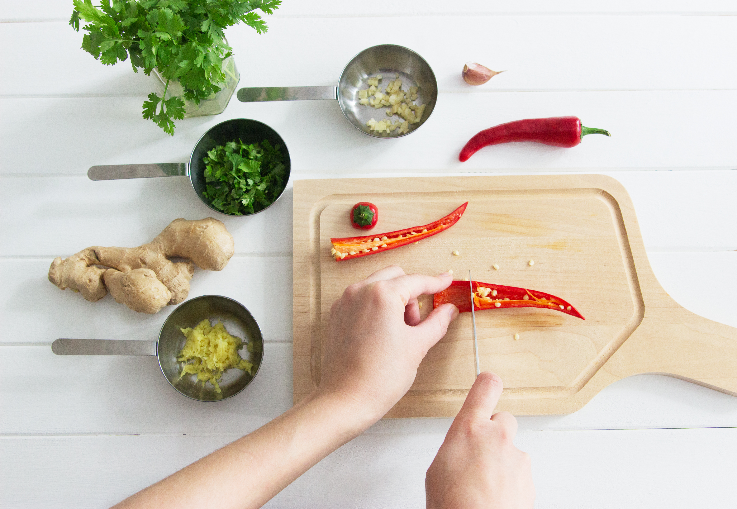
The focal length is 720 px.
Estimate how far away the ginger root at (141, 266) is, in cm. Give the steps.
Opposite edges: (60, 288), (230, 234)
True size ≈ 14.4 cm
Size in pixels = √((230 - 60)² + (288 - 234)²) = 178 px
Depth = focal length · true size / size in pixels = 720 · 14.4 / 178 = 58.2 cm
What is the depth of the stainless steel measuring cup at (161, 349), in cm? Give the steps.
Opposite edges: (58, 354), (235, 300)
True size ≈ 14.9 cm
Size in pixels = √((235 - 58)² + (354 - 300)²) = 185 px
Depth = focal length · true size / size in pixels = 720 · 14.9 / 185 = 58.0 cm
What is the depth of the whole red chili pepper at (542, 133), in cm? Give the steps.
Opposite edges: (460, 152), (608, 131)
True size ≈ 12.6 cm
Size in pixels = √((608 - 460)² + (152 - 131)²) = 149 px
Depth = focal length · true size / size in pixels = 720 · 12.6 / 149 = 60.9 cm
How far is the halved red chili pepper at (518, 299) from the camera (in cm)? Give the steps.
Opposite edges: (433, 299), (574, 307)
True size ≈ 11.3 cm
Size in pixels = √((574 - 433)² + (307 - 299)²) = 141 px
Depth = focal length · true size / size in pixels = 720 · 11.3 / 141 = 57.7 cm
